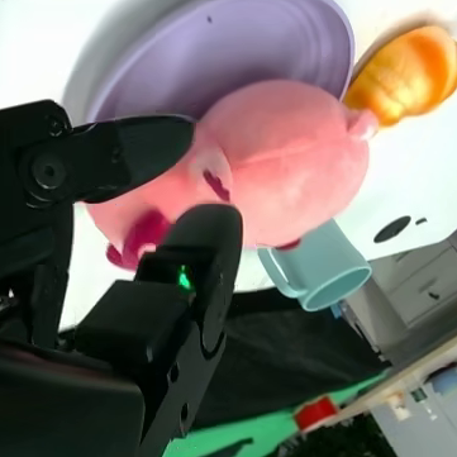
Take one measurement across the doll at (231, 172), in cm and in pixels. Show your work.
Actual span ≈ 9.3 cm
Edges: (197, 121), (280, 246)
Span in pixels = √((280 - 197)² + (246 - 121)²) = 150 px
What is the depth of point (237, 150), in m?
0.278
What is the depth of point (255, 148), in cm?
27.6
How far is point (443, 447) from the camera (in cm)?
224.0
